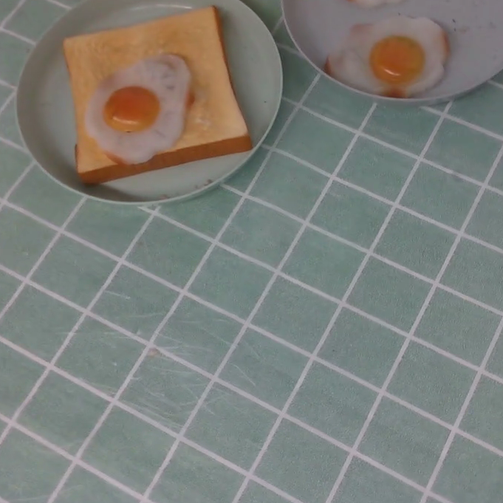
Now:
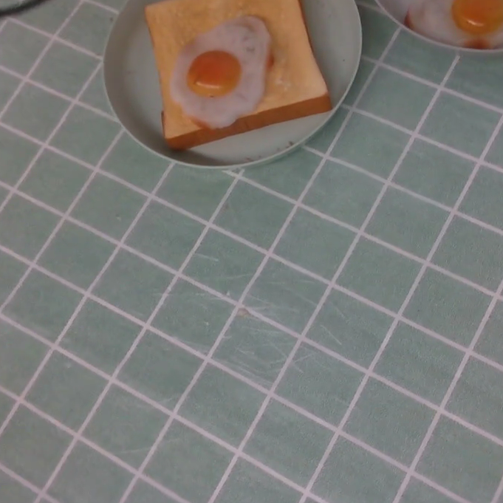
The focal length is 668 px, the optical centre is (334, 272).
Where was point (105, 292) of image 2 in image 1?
[8, 330]
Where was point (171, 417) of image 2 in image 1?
[74, 463]
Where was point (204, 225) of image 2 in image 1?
[116, 262]
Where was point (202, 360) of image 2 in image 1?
[109, 402]
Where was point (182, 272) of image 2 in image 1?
[90, 310]
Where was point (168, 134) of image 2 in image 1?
[81, 168]
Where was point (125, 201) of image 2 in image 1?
[33, 235]
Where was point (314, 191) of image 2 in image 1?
[232, 230]
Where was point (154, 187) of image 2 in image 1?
[64, 221]
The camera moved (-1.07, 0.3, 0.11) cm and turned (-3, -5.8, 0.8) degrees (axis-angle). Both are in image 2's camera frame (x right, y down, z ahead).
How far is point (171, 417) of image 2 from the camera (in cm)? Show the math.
Same point in image 1: (74, 463)
Lens distortion: small
Without the rotation = (74, 463) rotated by (3, 5.8, -0.8) degrees = (154, 423)
Shift in x = 154 − 171 = -17 px
Pixels from centre = 154 − 334 = -180 px
Depth = (focal length × move right − pixels from centre × move ahead) ÷ shift = (668 × (-1.07) − (-180) × 0.11) ÷ (-17) = (-714.76 − (-19.8)) ÷ (-17) = -694.96 ÷ (-17) = 40.9 cm
